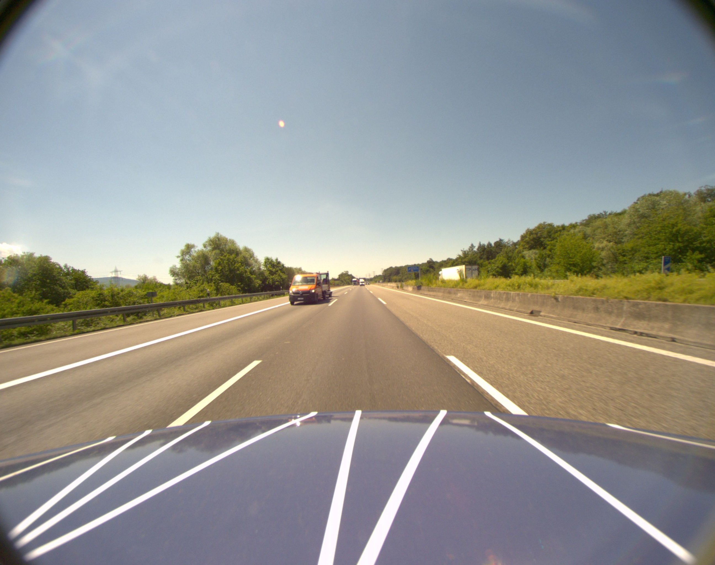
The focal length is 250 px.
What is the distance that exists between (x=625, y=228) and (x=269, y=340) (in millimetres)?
49230

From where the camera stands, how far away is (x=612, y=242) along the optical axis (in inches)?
1428

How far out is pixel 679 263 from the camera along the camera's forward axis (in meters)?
23.2

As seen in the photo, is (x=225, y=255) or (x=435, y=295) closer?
(x=435, y=295)

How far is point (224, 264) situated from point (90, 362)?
34.8m

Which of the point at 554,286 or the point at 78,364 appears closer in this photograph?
the point at 78,364

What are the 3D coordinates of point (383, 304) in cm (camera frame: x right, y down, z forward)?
(166, 129, 1693)

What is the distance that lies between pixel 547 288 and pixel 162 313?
870 inches

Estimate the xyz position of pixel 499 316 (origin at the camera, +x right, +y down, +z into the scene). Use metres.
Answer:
(5.71, 1.28, 10.21)

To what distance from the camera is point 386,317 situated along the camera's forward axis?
434 inches

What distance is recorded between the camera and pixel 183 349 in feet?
22.1

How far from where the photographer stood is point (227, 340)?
770 centimetres

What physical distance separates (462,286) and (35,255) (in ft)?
279

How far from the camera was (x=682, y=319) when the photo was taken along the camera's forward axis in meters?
2.60

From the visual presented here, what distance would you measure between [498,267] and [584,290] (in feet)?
160

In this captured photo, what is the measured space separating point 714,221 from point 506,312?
28.4 m

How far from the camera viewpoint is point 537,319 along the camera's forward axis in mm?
9436

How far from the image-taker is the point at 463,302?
16.6 m

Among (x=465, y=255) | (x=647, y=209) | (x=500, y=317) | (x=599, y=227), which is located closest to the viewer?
(x=500, y=317)

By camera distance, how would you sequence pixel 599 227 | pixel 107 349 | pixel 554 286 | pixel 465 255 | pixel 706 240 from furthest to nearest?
pixel 465 255, pixel 599 227, pixel 706 240, pixel 554 286, pixel 107 349

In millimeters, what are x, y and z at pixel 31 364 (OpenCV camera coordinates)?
(-7683, 1849, 5895)

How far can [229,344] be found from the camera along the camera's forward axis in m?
7.16

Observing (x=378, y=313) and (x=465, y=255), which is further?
(x=465, y=255)
